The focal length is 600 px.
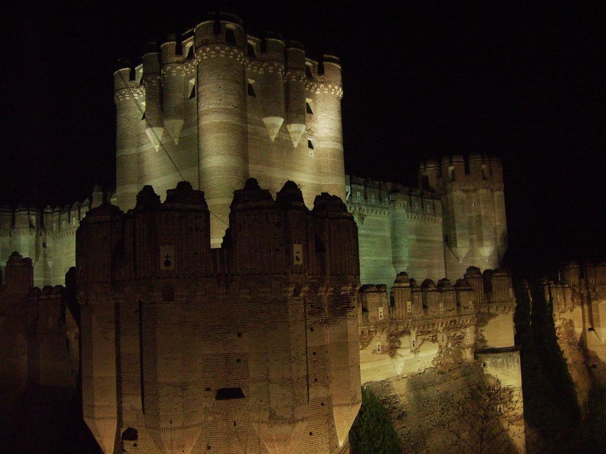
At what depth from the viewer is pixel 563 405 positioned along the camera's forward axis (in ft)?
90.3

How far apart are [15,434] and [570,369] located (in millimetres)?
24074

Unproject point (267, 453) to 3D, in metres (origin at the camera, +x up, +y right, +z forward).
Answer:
(-4.45, -0.69, 11.75)

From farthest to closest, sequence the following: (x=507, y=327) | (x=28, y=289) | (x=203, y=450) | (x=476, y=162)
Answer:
(x=476, y=162)
(x=507, y=327)
(x=28, y=289)
(x=203, y=450)

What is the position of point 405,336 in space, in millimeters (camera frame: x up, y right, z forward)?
(-3750, 3507, 20422)

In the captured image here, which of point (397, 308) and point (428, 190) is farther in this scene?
point (428, 190)

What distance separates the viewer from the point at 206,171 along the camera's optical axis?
19.0 meters

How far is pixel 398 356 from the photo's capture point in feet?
66.2

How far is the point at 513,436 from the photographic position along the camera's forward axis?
23.9m

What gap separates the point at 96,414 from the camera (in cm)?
1241

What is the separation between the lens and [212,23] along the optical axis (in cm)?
1931

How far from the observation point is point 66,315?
17891mm

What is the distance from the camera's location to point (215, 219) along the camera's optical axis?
1869cm

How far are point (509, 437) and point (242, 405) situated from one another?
16.1 metres

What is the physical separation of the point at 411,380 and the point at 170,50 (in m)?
14.0

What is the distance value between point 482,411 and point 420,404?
12.5 ft

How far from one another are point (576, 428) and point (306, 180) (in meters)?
17.8

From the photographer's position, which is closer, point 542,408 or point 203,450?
point 203,450

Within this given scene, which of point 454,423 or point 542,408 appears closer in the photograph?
point 454,423

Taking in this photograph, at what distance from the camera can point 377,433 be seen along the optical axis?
17.9 meters

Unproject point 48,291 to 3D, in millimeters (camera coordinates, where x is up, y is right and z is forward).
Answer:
(-1974, -7831, 18375)

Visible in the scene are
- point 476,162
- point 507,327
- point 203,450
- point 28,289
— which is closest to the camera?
point 203,450

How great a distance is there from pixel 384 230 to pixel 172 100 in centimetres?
1827
